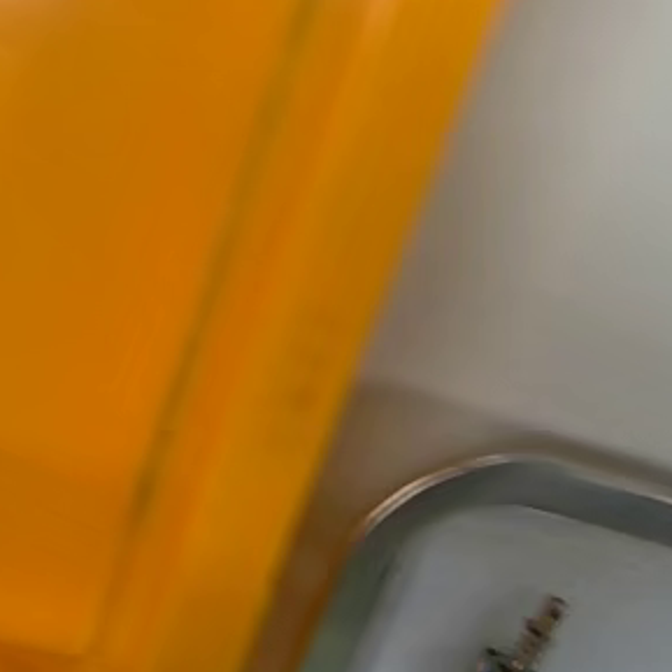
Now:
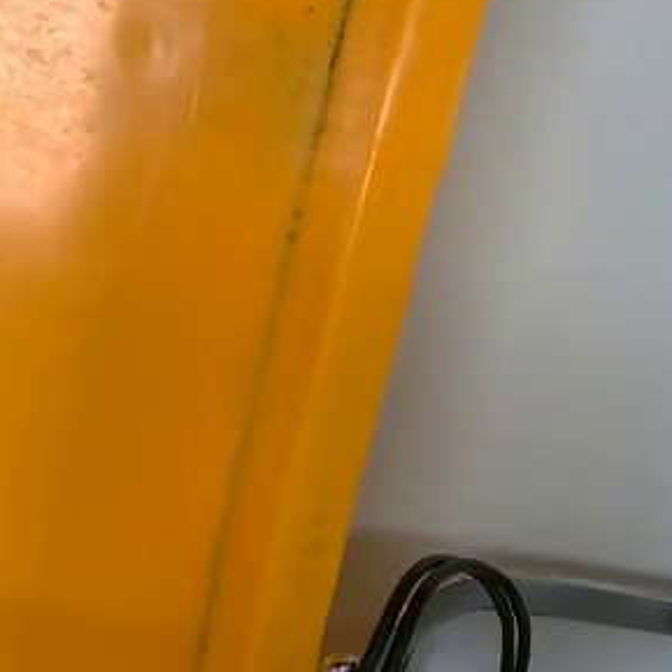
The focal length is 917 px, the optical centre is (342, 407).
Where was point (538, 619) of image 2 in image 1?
[571, 524]
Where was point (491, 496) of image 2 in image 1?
[545, 361]
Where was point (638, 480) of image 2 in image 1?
out of view
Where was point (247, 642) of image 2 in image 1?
[188, 520]
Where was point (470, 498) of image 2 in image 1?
[517, 360]
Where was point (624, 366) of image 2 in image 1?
out of view
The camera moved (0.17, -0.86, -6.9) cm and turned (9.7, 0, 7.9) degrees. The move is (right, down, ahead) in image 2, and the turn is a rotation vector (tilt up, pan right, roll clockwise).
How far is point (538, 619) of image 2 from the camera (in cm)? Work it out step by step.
In image 1: (571, 524)
Lens distortion: small
With the camera's turn undone = (571, 524) rotated by (-9.7, 0, -7.9) degrees = (604, 652)
Parallax in x = 604 − 538 = 66 px
Pixels from centre = 604 − 342 = 262 px
Depth = (focal length × move right − pixels from centre × move ahead) ÷ parallax = (917 × 0.17 − 262 × (-6.9)) ÷ 66 = (155.89 − (-1807.8)) ÷ 66 = 1963.69 ÷ 66 = 29.8 cm
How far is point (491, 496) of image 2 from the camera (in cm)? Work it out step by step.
In image 1: (545, 361)
Lens distortion: small
With the camera's turn undone = (545, 361) rotated by (-9.7, 0, -7.9) degrees = (548, 489)
Parallax in x = 548 − 491 = 57 px
Pixels from centre = 548 − 342 = 206 px
Depth = (focal length × move right − pixels from centre × move ahead) ÷ parallax = (917 × 0.17 − 206 × (-6.9)) ÷ 57 = (155.89 − (-1421.4)) ÷ 57 = 1577.29 ÷ 57 = 27.7 cm
